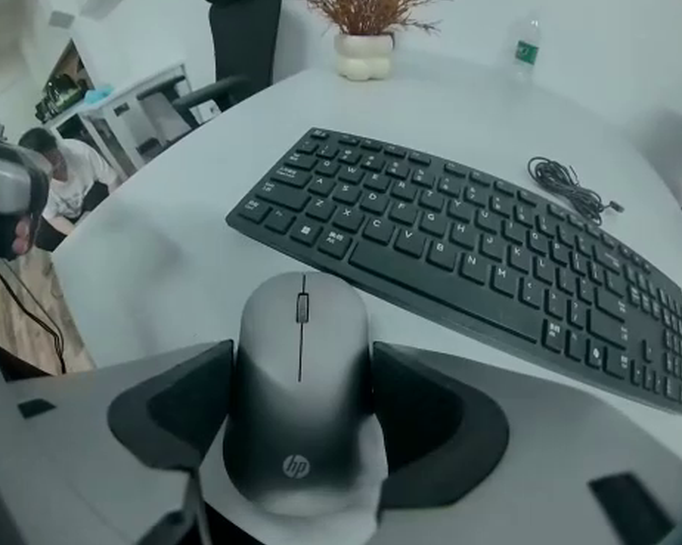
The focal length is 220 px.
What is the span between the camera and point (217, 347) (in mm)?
81

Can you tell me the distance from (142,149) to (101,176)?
91.3cm

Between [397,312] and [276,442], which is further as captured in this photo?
[397,312]

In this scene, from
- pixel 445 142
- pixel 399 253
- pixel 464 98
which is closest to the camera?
pixel 399 253

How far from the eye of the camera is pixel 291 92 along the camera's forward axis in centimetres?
28.8

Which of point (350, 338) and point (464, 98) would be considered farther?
point (464, 98)

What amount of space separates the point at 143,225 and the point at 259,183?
115 millimetres

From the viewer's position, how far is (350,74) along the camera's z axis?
12.07 inches

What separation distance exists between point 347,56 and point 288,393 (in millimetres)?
462

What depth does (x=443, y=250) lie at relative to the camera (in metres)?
0.12

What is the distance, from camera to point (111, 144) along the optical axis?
42.57 inches

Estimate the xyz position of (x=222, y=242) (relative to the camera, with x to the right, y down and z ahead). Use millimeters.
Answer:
(-83, -19, 140)

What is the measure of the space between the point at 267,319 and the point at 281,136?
20.6 centimetres

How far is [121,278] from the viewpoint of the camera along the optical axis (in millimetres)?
120

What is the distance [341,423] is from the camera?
85mm

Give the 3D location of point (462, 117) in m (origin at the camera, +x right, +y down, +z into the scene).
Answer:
(0.175, -0.200, 0.249)

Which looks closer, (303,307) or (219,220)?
(303,307)

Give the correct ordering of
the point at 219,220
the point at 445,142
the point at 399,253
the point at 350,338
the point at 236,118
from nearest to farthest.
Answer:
1. the point at 350,338
2. the point at 399,253
3. the point at 219,220
4. the point at 445,142
5. the point at 236,118

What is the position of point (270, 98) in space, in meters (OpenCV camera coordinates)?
(-0.103, -0.277, 0.276)

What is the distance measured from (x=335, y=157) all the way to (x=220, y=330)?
0.15m

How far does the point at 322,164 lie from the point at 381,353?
0.433 ft

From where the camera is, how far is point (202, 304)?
0.388 feet

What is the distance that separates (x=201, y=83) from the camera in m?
0.85
